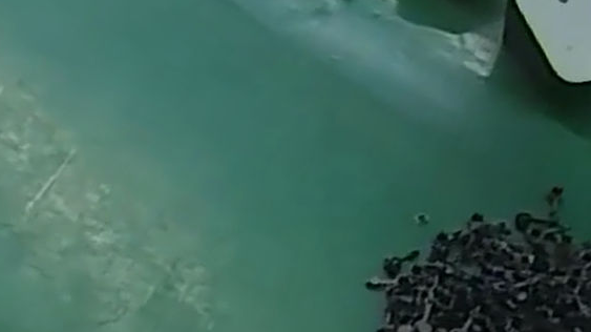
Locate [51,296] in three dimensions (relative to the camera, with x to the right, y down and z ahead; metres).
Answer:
(-0.093, 0.050, 0.316)

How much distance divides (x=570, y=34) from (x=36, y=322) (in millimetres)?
271

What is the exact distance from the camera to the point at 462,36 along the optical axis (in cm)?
44.4

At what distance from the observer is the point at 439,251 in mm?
330

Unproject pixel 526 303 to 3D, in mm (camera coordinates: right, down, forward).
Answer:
(84, 50, 305)

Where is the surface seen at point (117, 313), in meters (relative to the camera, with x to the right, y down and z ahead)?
(-0.067, 0.055, 0.312)

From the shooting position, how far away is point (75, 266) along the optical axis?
1.066 feet

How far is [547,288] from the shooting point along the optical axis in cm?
31.0

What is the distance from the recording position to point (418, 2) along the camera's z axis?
487 mm

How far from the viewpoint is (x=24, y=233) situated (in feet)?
1.108

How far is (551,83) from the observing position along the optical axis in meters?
0.413

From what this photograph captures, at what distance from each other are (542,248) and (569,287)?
0.022 meters

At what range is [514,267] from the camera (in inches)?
12.54

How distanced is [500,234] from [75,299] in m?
0.169

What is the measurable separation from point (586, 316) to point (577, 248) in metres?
0.033

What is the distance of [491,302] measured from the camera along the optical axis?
30.5 centimetres
